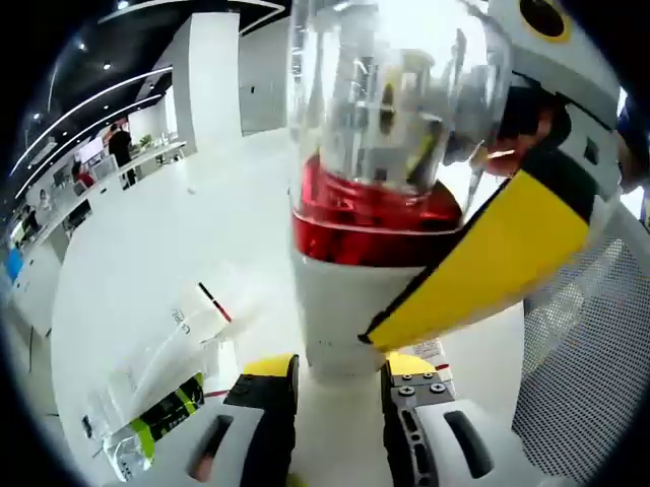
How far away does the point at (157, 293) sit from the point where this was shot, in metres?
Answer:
roughly 0.174 m
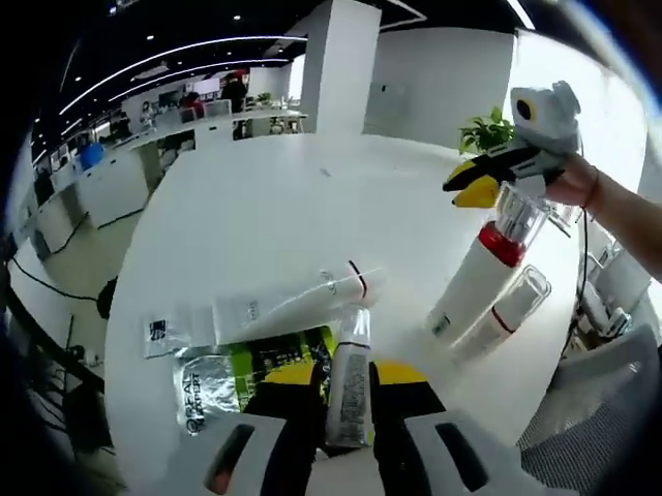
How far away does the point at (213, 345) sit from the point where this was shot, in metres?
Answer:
roughly 0.168 m
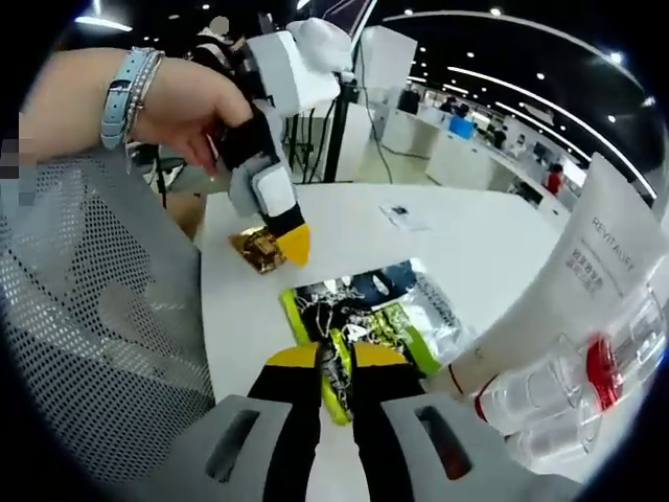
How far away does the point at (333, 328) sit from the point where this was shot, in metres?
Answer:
roughly 0.167 m
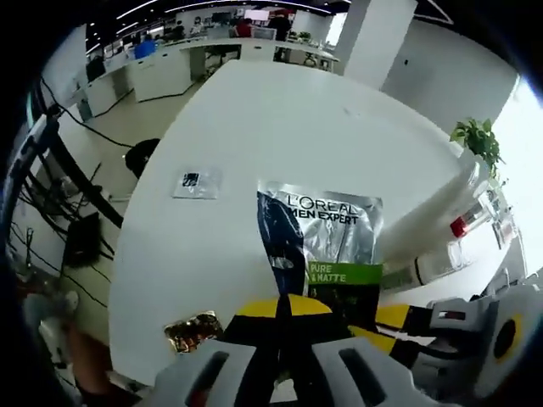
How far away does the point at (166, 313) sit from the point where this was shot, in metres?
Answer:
roughly 0.140 m
